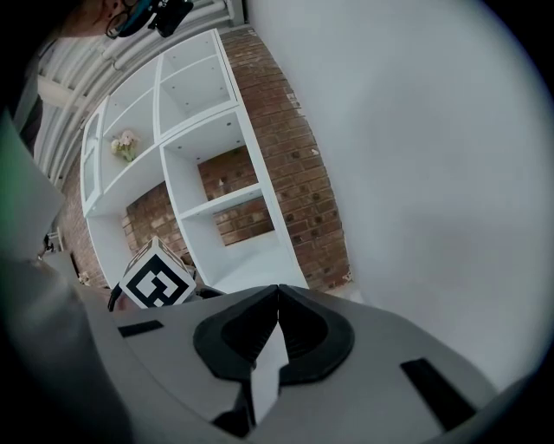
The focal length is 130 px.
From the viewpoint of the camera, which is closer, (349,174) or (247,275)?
(247,275)

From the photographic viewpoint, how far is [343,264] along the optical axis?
2.319 ft

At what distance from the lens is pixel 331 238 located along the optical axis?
68.1 cm

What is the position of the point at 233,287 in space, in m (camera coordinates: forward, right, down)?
(0.345, -0.130, 0.192)

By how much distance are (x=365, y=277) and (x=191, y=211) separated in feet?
2.54

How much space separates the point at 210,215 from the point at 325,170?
0.59 meters

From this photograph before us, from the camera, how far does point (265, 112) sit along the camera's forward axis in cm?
57.6

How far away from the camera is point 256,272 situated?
0.40m

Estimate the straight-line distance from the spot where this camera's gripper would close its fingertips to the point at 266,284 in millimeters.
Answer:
247

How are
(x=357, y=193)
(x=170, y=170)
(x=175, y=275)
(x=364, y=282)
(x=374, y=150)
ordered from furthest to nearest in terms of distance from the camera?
(x=364, y=282)
(x=357, y=193)
(x=170, y=170)
(x=374, y=150)
(x=175, y=275)

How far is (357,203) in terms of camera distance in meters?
0.47

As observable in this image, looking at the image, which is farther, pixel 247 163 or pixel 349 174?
pixel 247 163

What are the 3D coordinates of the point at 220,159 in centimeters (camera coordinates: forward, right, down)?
(59.9, -29.5, -31.1)

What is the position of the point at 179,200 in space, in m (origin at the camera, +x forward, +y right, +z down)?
(0.349, -0.307, -0.063)

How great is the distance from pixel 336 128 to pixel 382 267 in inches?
21.79

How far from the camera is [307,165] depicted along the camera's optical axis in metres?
0.62

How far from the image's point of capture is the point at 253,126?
586mm

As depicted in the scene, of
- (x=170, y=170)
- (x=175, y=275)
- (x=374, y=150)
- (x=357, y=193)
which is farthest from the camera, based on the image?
(x=357, y=193)

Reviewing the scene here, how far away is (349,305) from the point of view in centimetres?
6.5

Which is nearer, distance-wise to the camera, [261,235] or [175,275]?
[175,275]

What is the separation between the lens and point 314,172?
2.065 ft

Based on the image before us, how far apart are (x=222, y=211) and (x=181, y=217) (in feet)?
1.02

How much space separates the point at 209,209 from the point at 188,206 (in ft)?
0.30

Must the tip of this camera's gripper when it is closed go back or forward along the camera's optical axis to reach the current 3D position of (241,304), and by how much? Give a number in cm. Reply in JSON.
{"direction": "back", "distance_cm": 3.8}

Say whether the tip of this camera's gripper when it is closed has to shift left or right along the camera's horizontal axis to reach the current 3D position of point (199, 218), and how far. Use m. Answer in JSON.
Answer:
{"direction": "left", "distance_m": 0.280}

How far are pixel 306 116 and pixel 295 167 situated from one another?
290 mm

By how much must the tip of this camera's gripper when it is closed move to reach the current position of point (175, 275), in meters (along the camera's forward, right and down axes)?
(0.007, -0.104, 0.005)
